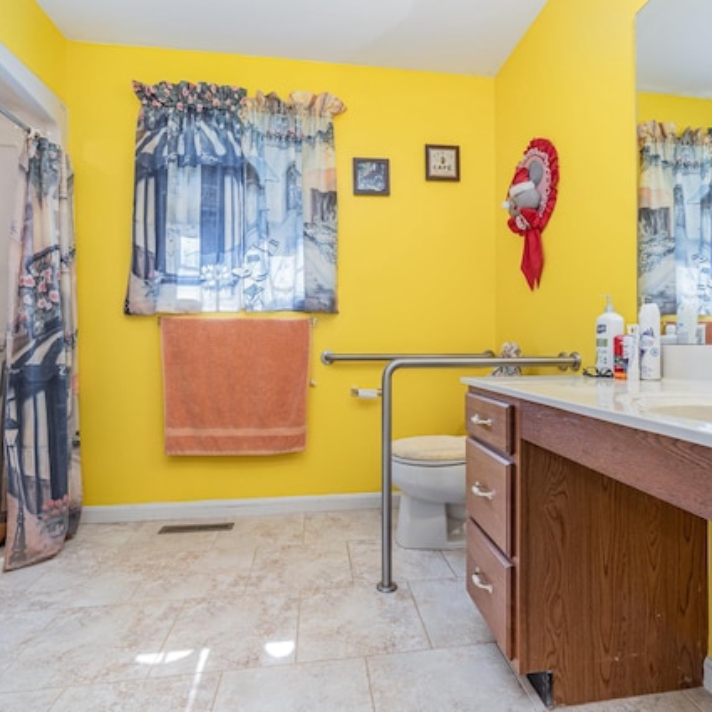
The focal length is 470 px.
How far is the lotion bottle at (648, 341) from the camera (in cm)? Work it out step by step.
Opposite edges: (648, 302), (650, 380)
Actual size ~ 21.6 cm
Size in pixels = sqrt((650 - 648)**2 + (380 - 302)**2) = 78 px
Depth = focal length * actual size / size in pixels = 470 * 21.6 / 78 = 130.2 cm
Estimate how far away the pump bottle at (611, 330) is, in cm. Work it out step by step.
Opposite edges: (610, 296), (600, 376)
Actual size ~ 24.5 cm
Size in pixels = sqrt((610 - 600)**2 + (376 - 296)**2) = 81 px
Depth = focal length * actual size / size in pixels = 470 * 24.5 / 81 = 142.2 cm
